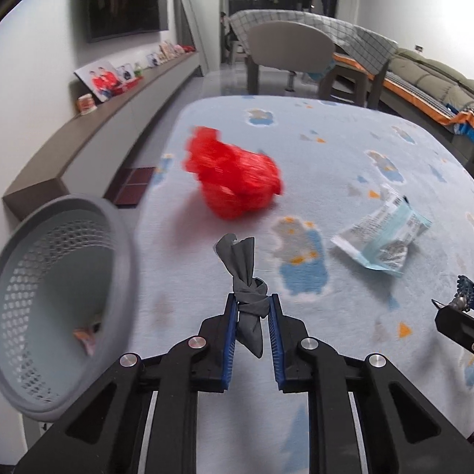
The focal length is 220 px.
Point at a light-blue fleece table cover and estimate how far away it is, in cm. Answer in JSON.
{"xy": [334, 154], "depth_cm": 30.3}
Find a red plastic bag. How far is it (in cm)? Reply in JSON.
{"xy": [239, 180], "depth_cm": 18.8}
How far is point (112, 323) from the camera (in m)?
0.13
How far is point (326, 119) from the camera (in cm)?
38.6
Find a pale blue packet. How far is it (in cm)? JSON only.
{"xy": [379, 241], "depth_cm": 17.5}
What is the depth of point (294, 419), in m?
0.12
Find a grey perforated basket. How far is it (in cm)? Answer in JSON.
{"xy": [65, 269], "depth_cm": 26.4}
